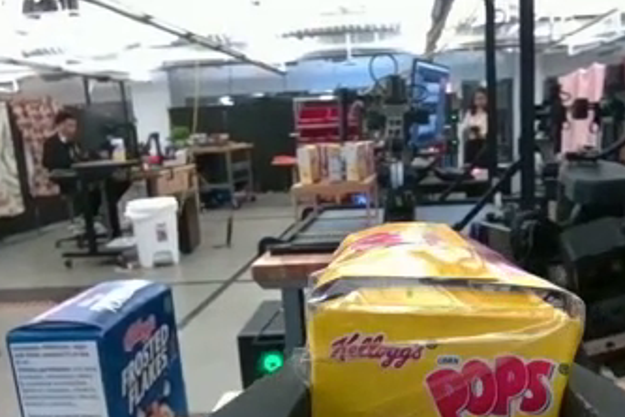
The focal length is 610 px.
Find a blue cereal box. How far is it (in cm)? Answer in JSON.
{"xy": [96, 361], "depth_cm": 24.2}
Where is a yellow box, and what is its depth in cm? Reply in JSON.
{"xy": [442, 333], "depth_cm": 8.7}
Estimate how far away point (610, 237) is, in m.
0.447
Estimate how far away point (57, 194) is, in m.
6.328
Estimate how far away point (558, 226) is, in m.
0.538
